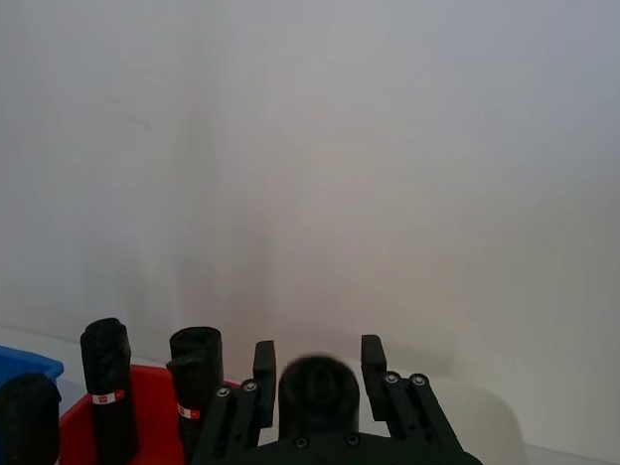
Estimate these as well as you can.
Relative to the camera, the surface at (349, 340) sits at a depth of forty-nine centimetres.
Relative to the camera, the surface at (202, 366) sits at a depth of thirty-five centimetres.
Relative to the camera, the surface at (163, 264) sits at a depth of fifty-three centimetres.
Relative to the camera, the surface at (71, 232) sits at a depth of fifty-five centimetres.
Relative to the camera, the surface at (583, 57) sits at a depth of thirty-five centimetres.
